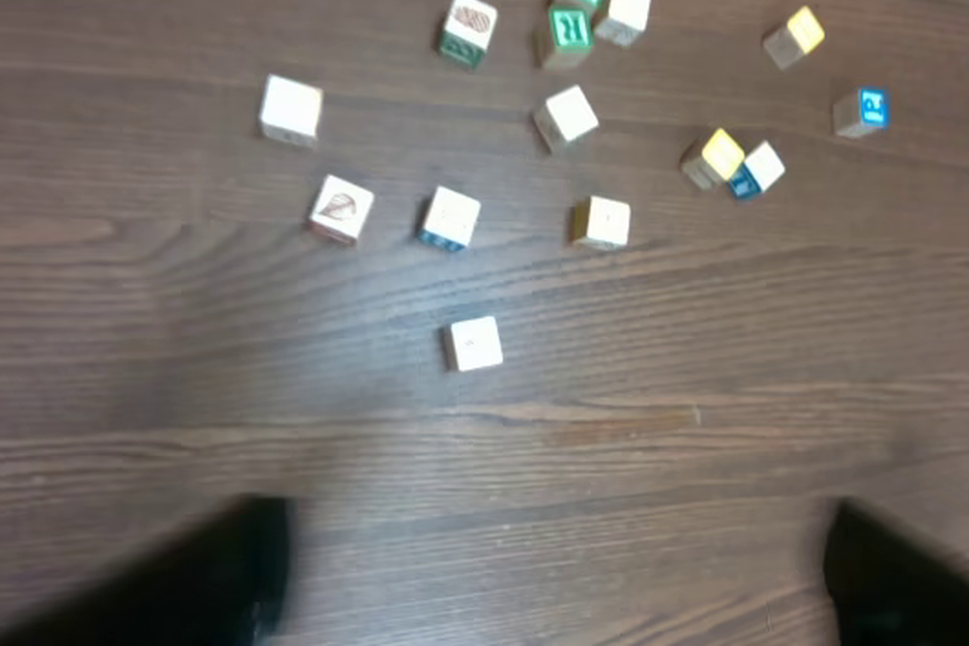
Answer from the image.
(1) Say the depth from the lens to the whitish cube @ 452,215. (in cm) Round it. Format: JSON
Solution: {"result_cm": 38}
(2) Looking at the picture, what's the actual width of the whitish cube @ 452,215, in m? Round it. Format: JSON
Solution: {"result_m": 0.03}
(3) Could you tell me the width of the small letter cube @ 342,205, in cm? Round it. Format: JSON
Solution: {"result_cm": 3}
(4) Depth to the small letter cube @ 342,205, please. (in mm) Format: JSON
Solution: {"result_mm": 360}
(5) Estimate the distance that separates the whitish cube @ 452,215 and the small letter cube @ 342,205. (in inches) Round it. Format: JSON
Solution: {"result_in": 3}
